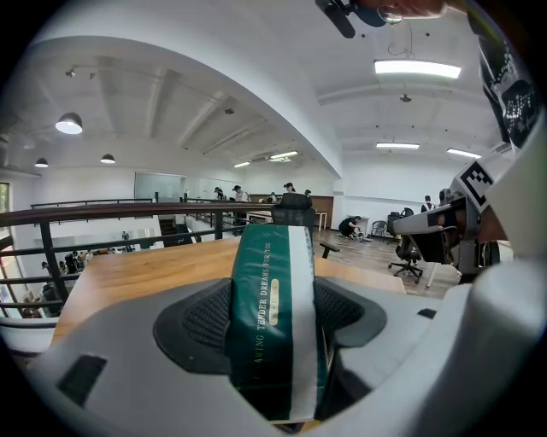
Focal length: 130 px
<question>Does the spot at pixel column 319, row 152 appear deeper in the image than the spot at pixel column 383, row 137? (yes/no)</question>
<answer>no</answer>
<question>Find the distance between the spot at pixel column 278, row 115 and the camera.</question>
<answer>about 1.39 meters</answer>
<question>From this vantage point, how far off is the spot at pixel column 249, row 276?</question>
<answer>about 0.09 meters</answer>
